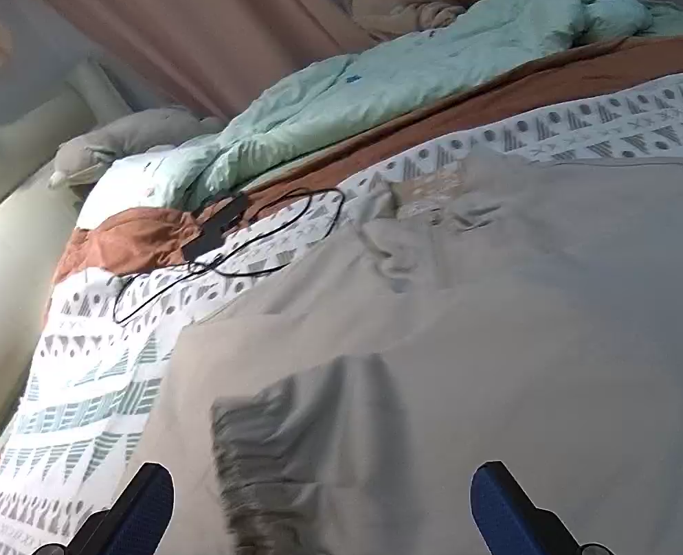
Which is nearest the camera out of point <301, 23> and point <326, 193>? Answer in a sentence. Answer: Between point <326, 193> and point <301, 23>, the nearer to the camera turns out to be point <326, 193>.
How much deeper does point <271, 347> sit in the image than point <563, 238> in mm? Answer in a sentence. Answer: Measured from the camera, point <271, 347> sits behind point <563, 238> by 77 millimeters.
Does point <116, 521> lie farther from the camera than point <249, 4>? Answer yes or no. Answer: no
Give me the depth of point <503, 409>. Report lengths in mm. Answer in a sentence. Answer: Relative to the camera, point <503, 409> sits at a depth of 232 millimeters.
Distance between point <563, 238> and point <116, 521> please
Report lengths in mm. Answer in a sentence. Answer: The estimated distance from point <116, 521> to point <563, 238> is 352 millimeters.
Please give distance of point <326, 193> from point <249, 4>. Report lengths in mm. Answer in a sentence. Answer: Point <326, 193> and point <249, 4> sit about 958 millimeters from each other.
